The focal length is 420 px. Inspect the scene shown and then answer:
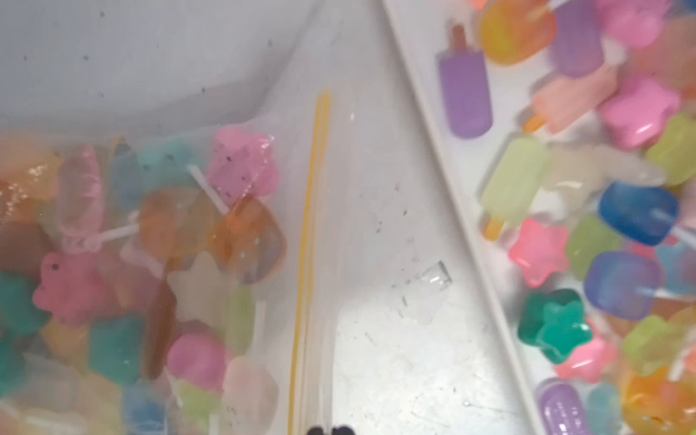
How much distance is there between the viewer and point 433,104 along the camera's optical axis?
14.4 cm

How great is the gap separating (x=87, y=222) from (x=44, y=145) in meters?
0.032

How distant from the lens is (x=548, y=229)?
0.145m

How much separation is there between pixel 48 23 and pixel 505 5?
0.156 meters

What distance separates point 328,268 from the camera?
0.150m

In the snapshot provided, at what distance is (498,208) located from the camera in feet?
0.480

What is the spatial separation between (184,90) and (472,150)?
103 millimetres

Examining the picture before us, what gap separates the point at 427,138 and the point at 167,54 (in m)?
0.095

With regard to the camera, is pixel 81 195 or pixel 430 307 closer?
pixel 81 195

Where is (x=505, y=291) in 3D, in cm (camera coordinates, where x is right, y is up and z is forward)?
(5.5, -2.4, 14.9)

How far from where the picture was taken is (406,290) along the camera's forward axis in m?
0.153

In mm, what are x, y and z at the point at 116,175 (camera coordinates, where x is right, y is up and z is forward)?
(-75, 13, 133)

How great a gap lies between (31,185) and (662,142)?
20.3 centimetres

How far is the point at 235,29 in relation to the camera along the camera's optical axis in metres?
0.144

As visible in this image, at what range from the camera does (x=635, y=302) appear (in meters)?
0.138

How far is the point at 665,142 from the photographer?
5.33 inches

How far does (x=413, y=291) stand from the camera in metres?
0.153

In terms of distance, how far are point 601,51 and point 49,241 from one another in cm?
18.8

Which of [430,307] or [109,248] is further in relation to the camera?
[430,307]

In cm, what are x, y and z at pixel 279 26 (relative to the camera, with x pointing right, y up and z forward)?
(-2.4, 6.2, 14.4)
